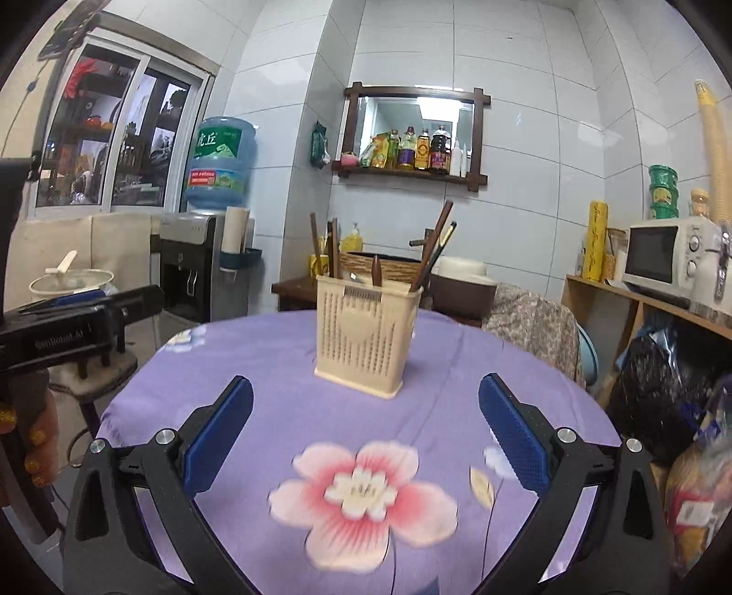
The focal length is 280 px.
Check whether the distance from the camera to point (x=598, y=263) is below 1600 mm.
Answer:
Yes
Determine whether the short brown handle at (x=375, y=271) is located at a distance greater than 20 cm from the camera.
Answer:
Yes
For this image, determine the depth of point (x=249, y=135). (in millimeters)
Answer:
946 mm
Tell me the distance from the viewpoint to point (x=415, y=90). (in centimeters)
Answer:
114 cm
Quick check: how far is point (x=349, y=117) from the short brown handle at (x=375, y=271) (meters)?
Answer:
1.27 m
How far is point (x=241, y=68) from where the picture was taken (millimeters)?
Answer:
1017 mm
